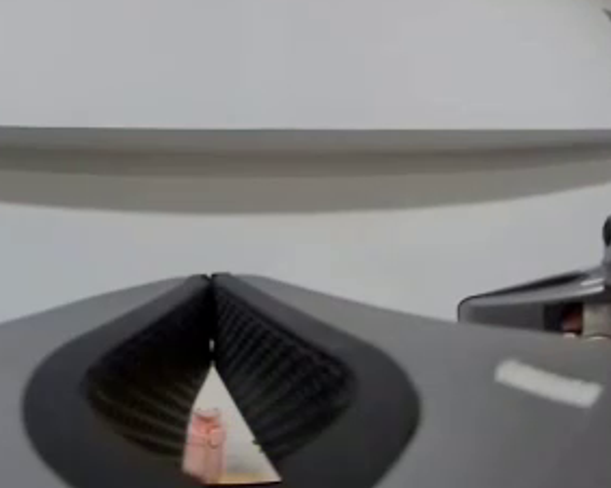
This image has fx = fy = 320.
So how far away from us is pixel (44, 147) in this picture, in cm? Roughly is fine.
Approximately 61 centimeters.

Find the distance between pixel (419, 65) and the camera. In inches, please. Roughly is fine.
Around 32 inches.

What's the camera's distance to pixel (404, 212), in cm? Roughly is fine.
Roughly 88 centimeters from the viewpoint.

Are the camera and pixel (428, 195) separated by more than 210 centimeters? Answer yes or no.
No

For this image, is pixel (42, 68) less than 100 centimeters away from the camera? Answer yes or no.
Yes

